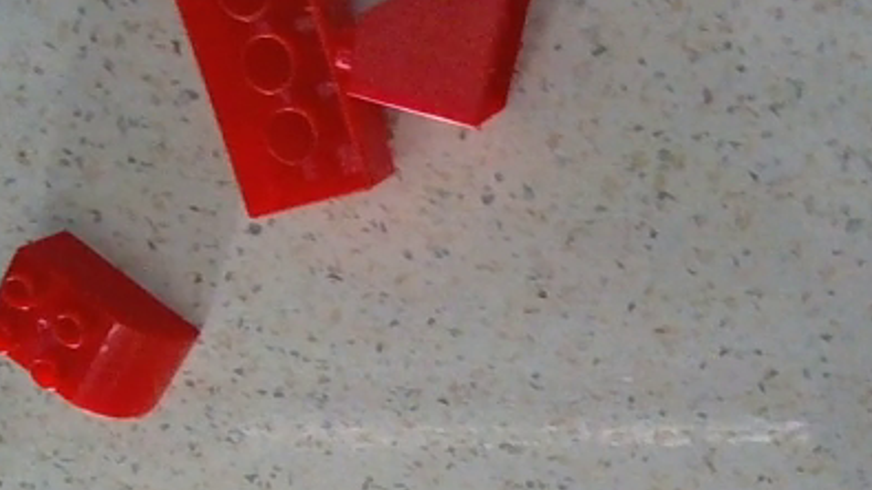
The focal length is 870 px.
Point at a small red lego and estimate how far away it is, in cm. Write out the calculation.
Pixel: (69, 318)
Edges: (6, 272), (162, 392)
Span in the image = sqrt((162 - 6)**2 + (392 - 272)**2) = 197 px
True span ~ 5.0 cm
Distance from the camera = focal length * true span / span in the image = 870 * 5.0 / 197 = 22.1 cm
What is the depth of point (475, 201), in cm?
21.2
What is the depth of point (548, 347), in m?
0.22
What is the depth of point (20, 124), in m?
0.23
